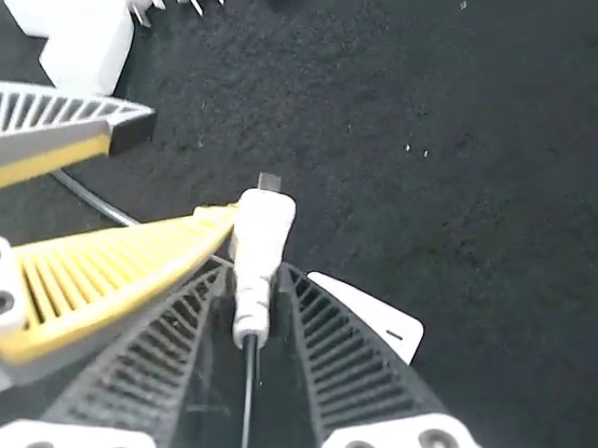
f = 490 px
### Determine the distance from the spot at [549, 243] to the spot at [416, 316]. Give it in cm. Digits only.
6.7

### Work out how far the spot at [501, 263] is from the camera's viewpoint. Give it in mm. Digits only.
213

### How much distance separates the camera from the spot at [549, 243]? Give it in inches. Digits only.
8.5

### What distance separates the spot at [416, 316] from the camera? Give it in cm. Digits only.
20.7

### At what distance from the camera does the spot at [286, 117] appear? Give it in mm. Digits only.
238

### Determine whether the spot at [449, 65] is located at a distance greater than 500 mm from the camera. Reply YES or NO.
NO

